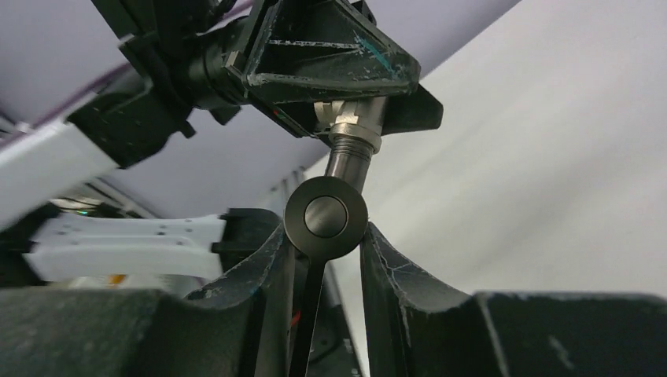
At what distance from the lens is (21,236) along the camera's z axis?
1.134 ft

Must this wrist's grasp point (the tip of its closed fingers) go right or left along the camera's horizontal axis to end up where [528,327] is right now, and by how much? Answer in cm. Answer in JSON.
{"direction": "right", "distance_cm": 2.0}

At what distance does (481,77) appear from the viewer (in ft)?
1.745

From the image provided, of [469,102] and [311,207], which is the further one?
[469,102]

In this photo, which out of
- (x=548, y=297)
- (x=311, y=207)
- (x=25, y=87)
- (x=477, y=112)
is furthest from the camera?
(x=25, y=87)

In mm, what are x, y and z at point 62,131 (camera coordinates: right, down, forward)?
(-212, -46, 265)

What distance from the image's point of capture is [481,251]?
1.149ft

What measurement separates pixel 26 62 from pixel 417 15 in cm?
64.0

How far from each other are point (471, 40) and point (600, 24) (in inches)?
8.55

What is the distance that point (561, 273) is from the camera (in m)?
0.290

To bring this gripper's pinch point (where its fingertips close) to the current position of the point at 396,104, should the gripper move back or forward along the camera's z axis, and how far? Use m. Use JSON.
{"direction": "forward", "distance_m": 0.021}

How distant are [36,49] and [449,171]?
0.646 metres

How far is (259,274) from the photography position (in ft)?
0.287

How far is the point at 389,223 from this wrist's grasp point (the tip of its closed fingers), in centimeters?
32.2

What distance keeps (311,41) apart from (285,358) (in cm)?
14.5

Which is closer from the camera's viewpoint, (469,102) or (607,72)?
(607,72)

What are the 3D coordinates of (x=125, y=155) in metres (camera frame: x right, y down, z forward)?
(-0.168, -0.028, 0.274)

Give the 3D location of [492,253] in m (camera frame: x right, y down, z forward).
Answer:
(0.162, 0.064, 0.341)

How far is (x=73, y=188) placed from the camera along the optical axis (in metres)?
0.300

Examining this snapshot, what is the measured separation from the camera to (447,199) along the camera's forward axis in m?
0.422

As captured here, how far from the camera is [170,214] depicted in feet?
2.375

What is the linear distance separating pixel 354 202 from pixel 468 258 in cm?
27.4

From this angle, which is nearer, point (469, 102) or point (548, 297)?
point (548, 297)

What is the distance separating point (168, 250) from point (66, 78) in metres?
0.403

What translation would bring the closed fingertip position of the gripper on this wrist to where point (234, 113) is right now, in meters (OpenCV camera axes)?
(-0.079, -0.080, 0.131)

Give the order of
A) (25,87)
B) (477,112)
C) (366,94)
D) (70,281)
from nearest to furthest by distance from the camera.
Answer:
(366,94), (70,281), (477,112), (25,87)

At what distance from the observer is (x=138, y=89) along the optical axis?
9.73 inches
